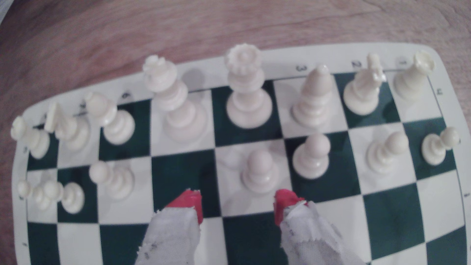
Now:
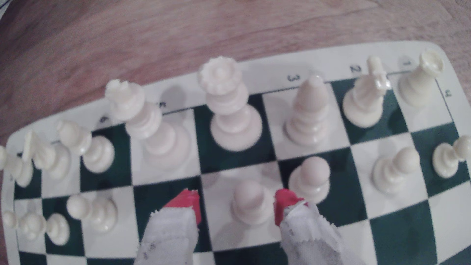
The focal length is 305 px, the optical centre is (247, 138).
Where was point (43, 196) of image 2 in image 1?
[58, 167]
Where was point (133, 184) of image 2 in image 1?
[151, 155]
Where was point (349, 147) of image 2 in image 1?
[347, 131]
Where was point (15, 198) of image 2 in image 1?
[28, 169]
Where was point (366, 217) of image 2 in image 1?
[359, 192]
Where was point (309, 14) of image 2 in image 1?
[317, 13]
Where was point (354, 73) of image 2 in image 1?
[355, 68]
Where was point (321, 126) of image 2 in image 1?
[324, 110]
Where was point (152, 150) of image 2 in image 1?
[173, 123]
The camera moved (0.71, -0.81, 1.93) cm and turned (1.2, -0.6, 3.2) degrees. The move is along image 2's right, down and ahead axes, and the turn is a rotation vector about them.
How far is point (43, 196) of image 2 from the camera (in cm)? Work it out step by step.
Same point in image 1: (58, 167)
Lens distortion: too large to triangulate
Depth ≈ 14.4 cm
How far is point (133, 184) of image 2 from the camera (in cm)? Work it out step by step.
Same point in image 1: (151, 155)
Lens distortion: too large to triangulate
Depth ≈ 14.3 cm
